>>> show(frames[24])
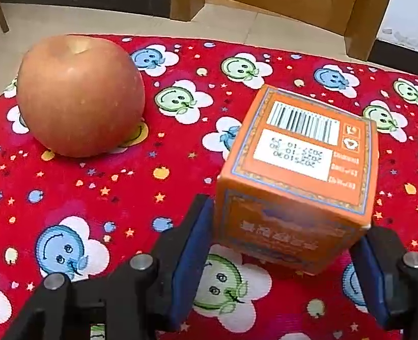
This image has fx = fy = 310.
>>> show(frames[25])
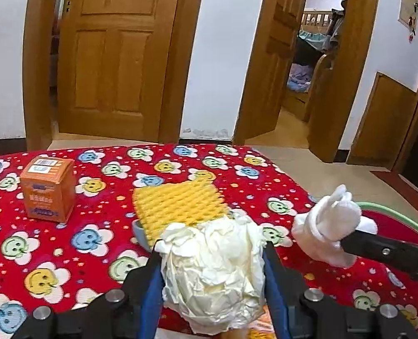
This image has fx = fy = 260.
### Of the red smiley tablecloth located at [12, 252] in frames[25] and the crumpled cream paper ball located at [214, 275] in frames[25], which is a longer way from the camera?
the red smiley tablecloth

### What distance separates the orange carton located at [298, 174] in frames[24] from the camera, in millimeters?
roughly 84 mm

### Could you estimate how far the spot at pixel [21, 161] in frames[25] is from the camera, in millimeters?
roughly 291 mm

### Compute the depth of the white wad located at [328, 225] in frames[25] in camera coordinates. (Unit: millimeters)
roughly 167 mm

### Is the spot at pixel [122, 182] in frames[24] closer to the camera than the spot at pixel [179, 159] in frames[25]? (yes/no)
yes

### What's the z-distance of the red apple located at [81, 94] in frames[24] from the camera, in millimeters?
roughly 143 mm

